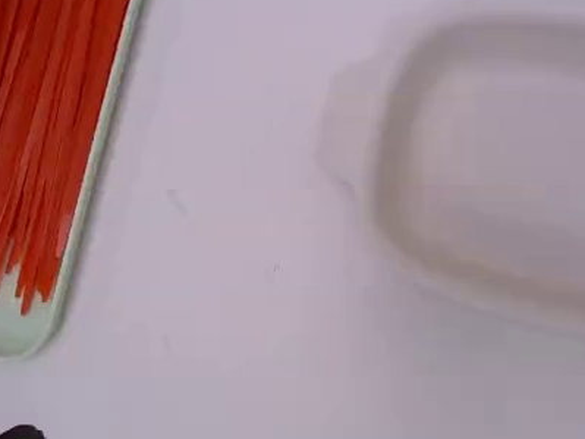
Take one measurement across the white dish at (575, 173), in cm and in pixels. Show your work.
Physical span ~ 14.5 cm
Opposite edges: (524, 318), (583, 21)
Apparent span = sqrt((583 - 524)**2 + (318 - 21)**2) = 303 px
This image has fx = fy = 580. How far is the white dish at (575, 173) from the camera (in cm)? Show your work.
Distance from the camera = focal length * physical span / apparent span = 580 * 14.5 / 303 = 27.8 cm
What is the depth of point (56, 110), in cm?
34.9
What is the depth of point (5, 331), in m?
0.356
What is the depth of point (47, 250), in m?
0.350
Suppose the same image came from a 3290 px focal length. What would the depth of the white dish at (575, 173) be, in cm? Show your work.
Distance from the camera = focal length * physical span / apparent span = 3290 * 14.5 / 303 = 157.4 cm
